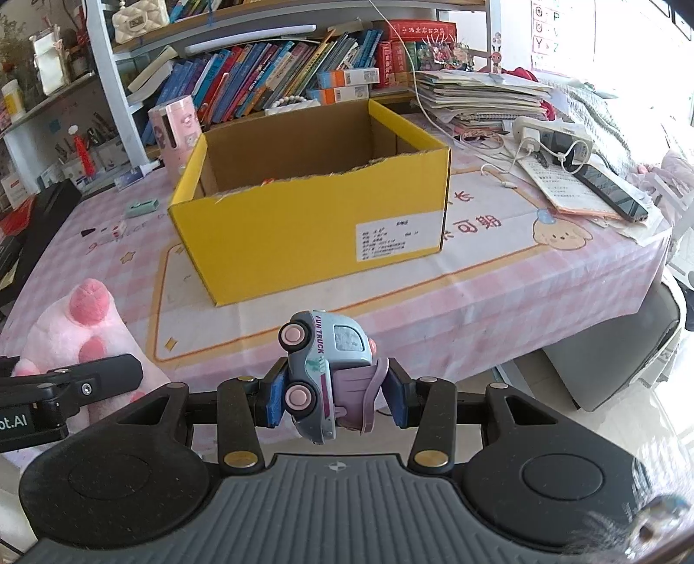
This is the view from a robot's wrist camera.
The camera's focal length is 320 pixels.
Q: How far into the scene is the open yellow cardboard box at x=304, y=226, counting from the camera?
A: 26.9 cm
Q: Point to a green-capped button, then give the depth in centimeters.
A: Green-capped button not visible
